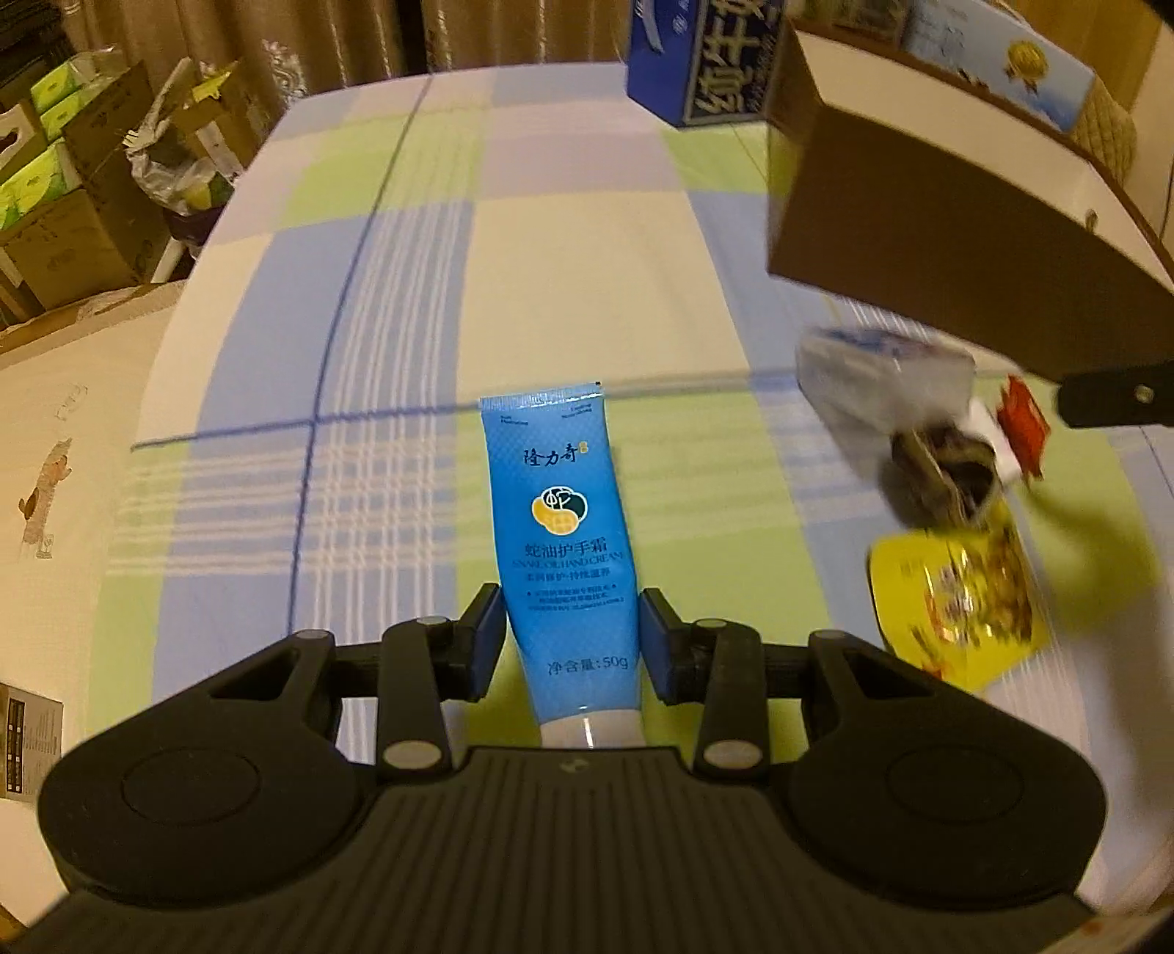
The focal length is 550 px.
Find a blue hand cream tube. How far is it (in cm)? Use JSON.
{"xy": [560, 534], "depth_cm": 16.7}
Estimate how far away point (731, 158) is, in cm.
38.0
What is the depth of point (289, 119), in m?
0.432
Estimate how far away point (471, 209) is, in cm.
33.2
